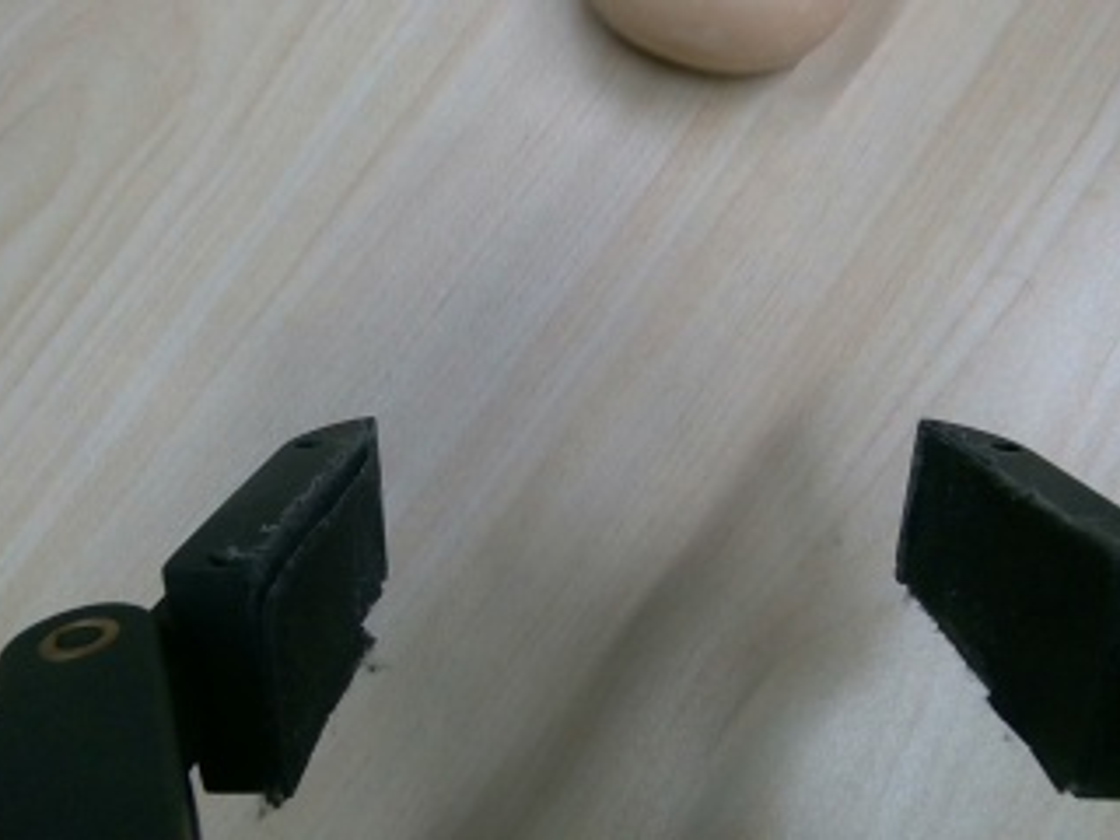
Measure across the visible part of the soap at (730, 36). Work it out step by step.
True size ≈ 3.6 cm
Edge pixels: (621, 36), (827, 36)
Size in the image = 827 − 621 = 206 px
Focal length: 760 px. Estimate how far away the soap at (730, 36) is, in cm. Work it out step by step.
Depth = focal length × true size / size in the image = 760 × 3.6 / 206 = 13.3 cm
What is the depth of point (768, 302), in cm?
13.8
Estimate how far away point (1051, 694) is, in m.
0.071
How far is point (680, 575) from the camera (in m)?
0.131
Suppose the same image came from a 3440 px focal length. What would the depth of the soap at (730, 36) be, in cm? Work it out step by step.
Depth = focal length × true size / size in the image = 3440 × 3.6 / 206 = 60.1 cm
